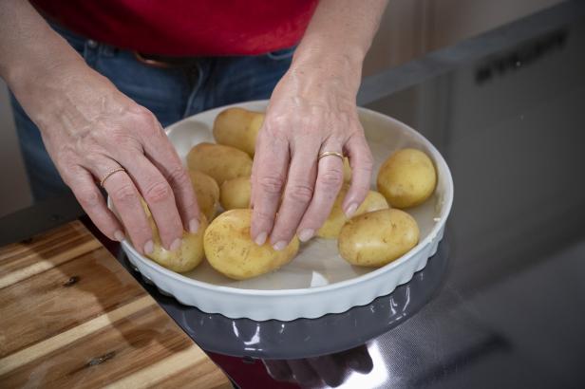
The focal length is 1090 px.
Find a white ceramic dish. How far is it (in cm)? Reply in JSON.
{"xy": [315, 257], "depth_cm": 97.1}
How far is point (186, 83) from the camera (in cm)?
121.5
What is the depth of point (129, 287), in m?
0.931
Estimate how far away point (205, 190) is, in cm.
100.1
